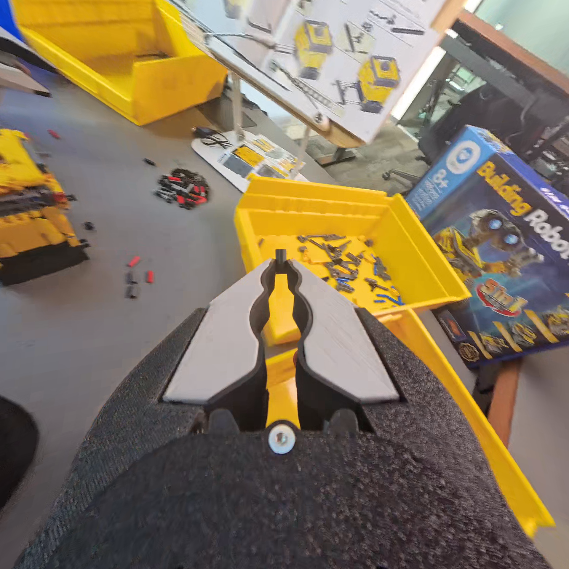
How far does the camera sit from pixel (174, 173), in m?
Close to 0.40 m.
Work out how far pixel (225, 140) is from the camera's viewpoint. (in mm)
It's roughly 499 mm from the lens.
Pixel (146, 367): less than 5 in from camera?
yes
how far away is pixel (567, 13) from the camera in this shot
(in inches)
82 in from the camera.
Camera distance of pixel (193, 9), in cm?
33 cm, roughly.
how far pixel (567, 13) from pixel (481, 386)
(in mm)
Somewhere around 3731 mm.
